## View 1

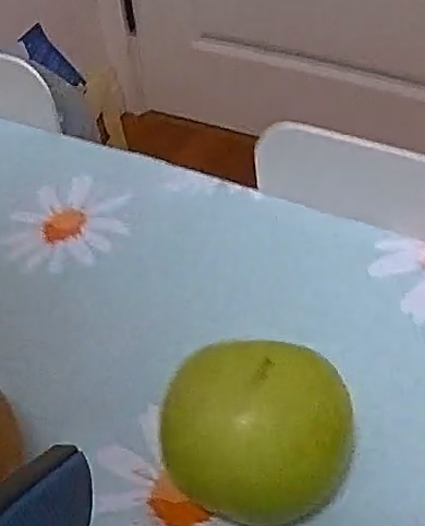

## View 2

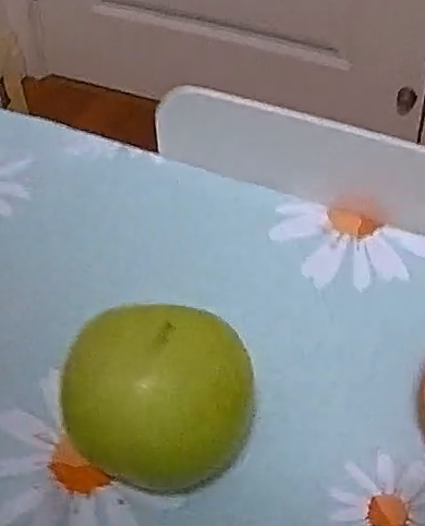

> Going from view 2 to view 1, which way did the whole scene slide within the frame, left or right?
Right.
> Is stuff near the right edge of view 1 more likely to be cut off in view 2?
No.
